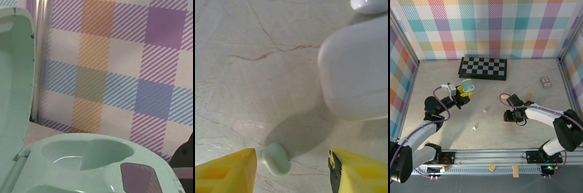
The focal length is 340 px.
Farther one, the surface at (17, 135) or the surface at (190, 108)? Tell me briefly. The surface at (190, 108) sits farther back.
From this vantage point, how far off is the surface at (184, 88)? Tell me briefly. Maybe 80.1 cm.
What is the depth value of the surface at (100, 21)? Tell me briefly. I'd say 85.6 cm.
